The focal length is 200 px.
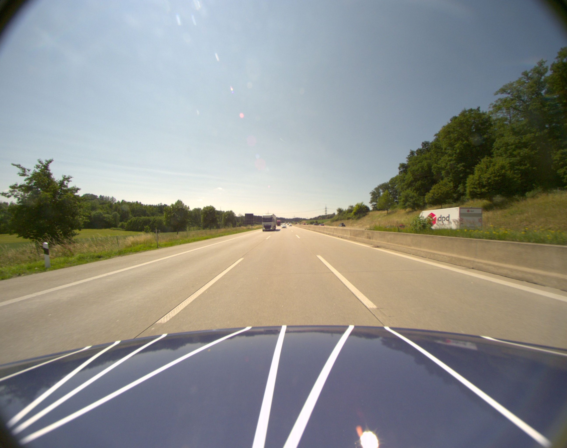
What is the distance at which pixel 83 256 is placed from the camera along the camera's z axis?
1105cm

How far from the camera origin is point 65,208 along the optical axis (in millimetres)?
19037

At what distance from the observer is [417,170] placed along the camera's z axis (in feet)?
248

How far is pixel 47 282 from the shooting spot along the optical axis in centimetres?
644

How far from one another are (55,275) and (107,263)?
2381mm

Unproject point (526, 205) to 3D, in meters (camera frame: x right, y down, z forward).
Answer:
(35.83, -3.11, 29.46)

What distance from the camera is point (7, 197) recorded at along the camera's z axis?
1710 centimetres

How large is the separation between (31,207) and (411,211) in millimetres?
73213

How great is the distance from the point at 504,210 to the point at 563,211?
1178cm

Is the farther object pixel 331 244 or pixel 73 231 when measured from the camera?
pixel 73 231

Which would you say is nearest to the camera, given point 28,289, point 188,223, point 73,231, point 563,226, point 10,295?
point 10,295

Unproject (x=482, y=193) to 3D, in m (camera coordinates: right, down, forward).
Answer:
(35.62, -5.93, 35.81)

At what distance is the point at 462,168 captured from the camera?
53406 millimetres

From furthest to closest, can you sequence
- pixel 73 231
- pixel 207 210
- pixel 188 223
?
pixel 207 210 → pixel 188 223 → pixel 73 231

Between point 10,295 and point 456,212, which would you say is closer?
point 10,295

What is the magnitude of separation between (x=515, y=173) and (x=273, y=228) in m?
50.1

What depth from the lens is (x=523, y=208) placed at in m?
29.3

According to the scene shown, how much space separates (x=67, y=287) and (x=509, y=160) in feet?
207

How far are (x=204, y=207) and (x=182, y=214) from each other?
49.9 feet

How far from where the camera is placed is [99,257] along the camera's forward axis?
1166 cm

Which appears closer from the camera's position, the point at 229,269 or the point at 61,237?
the point at 229,269

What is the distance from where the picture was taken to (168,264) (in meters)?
8.80

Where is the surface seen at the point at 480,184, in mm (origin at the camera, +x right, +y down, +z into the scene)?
(34582, -7402, 35209)
